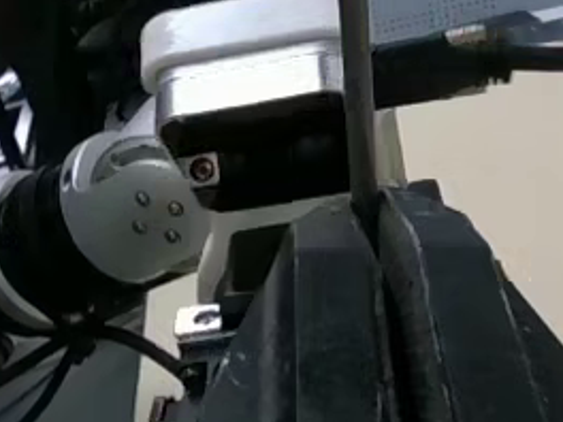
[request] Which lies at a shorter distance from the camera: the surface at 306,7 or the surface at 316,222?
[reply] That's the surface at 316,222.
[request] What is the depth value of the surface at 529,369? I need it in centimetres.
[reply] Roughly 6.7 cm.
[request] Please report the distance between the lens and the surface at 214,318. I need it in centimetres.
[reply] It's about 19.6 cm away.
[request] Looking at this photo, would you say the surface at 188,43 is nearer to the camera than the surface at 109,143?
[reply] Yep.
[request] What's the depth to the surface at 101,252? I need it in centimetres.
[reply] That's 30.8 cm.
